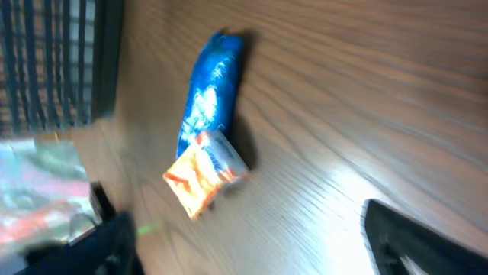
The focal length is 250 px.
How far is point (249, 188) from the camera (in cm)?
23.9
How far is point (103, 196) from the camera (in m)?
0.615
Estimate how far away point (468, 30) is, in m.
0.120
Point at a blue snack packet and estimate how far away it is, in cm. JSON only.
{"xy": [216, 73], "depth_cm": 21.9}
